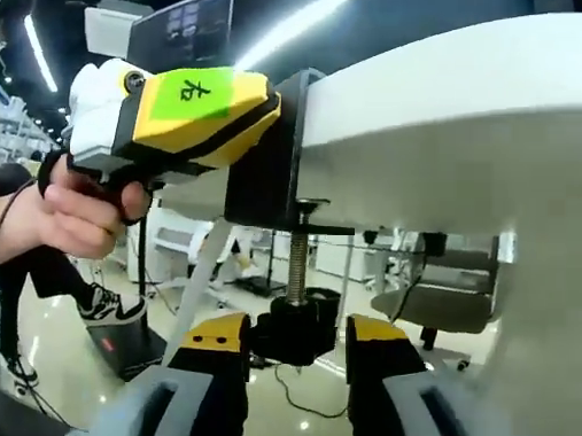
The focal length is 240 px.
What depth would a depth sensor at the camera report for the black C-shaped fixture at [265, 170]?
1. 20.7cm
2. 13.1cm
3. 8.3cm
3

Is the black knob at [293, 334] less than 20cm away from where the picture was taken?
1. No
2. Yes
2

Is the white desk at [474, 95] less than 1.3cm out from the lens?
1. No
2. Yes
1

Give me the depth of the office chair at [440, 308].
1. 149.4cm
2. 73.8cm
2

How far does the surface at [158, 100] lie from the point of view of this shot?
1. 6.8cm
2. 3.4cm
1

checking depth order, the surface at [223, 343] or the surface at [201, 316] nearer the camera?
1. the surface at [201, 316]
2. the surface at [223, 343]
2

